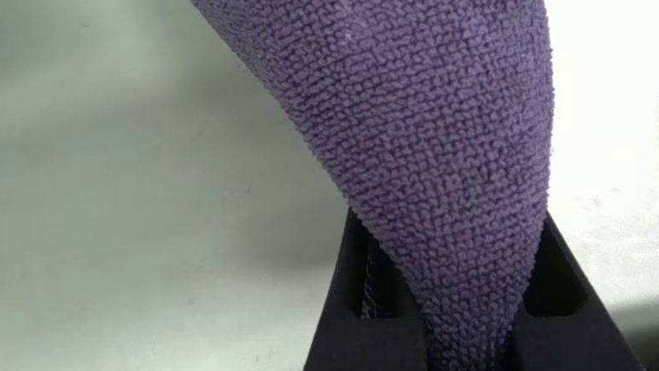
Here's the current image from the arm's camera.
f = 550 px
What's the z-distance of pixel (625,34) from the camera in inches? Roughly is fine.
Pixel (625,34) sits 6 in from the camera.
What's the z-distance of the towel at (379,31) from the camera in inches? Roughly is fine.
The towel at (379,31) sits 3 in from the camera.
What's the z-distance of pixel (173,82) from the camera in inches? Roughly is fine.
Pixel (173,82) sits 6 in from the camera.
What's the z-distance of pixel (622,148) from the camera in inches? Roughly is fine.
Pixel (622,148) sits 7 in from the camera.
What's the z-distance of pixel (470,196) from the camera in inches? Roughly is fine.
Pixel (470,196) sits 3 in from the camera.
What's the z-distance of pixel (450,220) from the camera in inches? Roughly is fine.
Pixel (450,220) sits 3 in from the camera.
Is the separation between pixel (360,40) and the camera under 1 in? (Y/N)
N
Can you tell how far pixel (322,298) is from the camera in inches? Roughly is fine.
The range from the camera to pixel (322,298) is 7 in.
